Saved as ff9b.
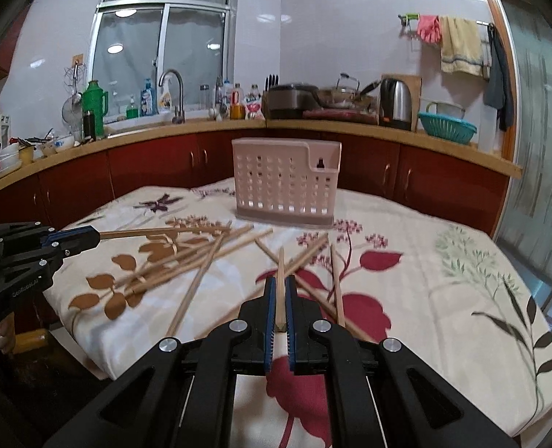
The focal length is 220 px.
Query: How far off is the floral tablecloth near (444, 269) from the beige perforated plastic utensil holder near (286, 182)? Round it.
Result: 12 in.
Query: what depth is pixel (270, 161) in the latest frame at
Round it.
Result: 14 in.
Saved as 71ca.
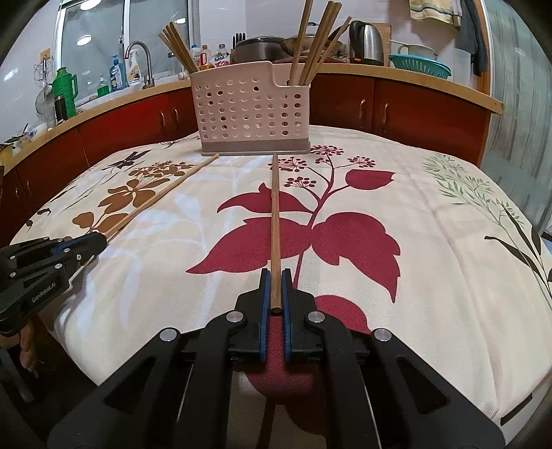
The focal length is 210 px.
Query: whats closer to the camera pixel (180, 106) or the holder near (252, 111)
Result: The holder near (252, 111).
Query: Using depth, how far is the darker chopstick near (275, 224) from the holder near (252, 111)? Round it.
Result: 8 in.
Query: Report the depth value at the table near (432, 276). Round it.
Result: 5 in.
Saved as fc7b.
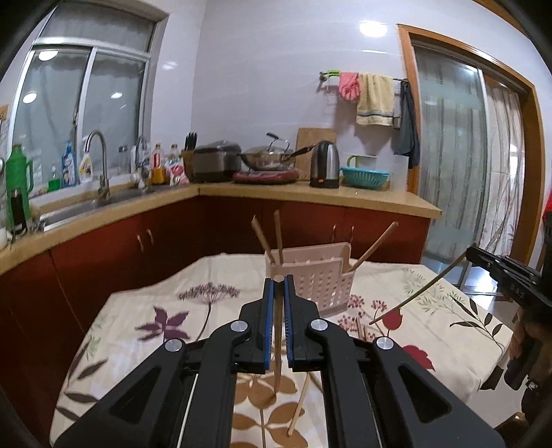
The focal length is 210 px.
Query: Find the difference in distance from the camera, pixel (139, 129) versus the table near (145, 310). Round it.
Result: 31 in.
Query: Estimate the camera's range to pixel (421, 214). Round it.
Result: 27 in.
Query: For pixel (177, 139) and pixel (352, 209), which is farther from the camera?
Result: Pixel (177, 139).
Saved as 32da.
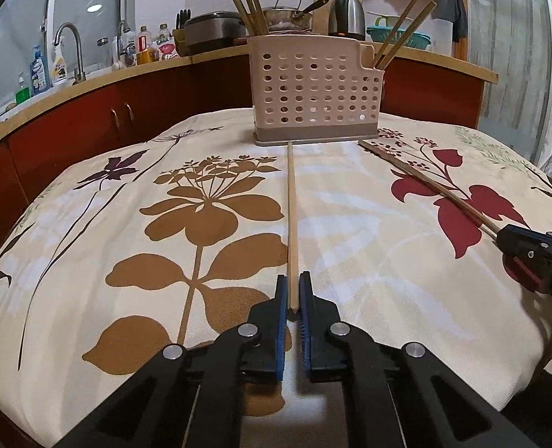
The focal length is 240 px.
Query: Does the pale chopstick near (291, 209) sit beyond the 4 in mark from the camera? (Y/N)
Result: Y.
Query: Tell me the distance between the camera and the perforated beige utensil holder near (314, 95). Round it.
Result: 11 in.
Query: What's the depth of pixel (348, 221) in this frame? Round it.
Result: 7 in.
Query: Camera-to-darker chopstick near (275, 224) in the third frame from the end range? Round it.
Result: 7 in.
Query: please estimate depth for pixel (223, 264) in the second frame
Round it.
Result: 6 in.
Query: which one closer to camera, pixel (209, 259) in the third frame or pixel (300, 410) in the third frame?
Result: Pixel (300, 410) in the third frame.
